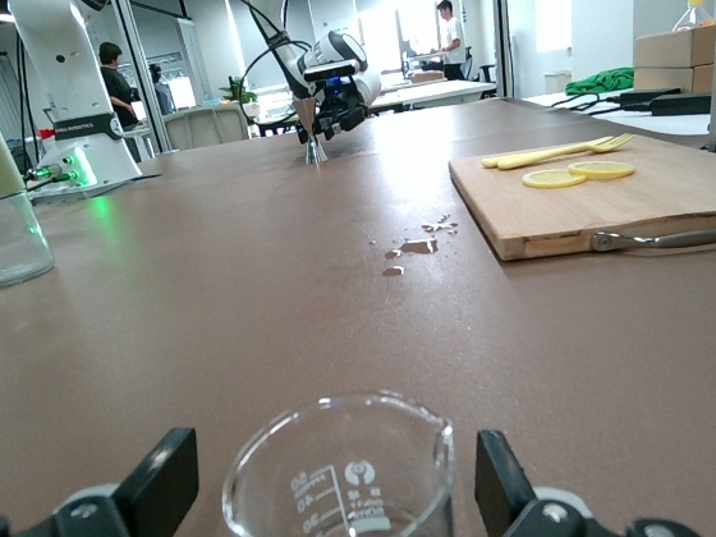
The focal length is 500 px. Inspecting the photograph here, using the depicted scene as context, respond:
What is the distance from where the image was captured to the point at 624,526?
0.144 meters

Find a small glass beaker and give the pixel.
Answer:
(342, 482)

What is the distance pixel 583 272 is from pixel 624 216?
2.62 inches

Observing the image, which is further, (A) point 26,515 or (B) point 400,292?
(B) point 400,292

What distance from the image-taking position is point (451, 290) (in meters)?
0.316

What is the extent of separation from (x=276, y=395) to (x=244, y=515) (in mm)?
80

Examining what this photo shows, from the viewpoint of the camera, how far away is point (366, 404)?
21.3 centimetres

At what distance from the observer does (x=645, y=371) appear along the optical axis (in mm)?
207

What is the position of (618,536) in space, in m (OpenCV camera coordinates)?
(0.056, 0.058, 0.104)

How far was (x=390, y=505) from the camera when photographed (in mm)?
165

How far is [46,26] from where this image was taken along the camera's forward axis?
83.9 centimetres

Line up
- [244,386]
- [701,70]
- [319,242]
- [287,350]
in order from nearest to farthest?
[244,386] → [287,350] → [319,242] → [701,70]

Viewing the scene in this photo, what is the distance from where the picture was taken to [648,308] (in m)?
0.254

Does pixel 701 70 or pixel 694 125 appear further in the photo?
pixel 701 70

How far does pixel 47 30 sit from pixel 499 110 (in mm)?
1020

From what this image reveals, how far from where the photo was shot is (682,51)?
36.41 inches

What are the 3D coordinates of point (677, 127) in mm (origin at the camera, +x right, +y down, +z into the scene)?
(489, -217, 734)

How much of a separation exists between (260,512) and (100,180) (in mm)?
1029
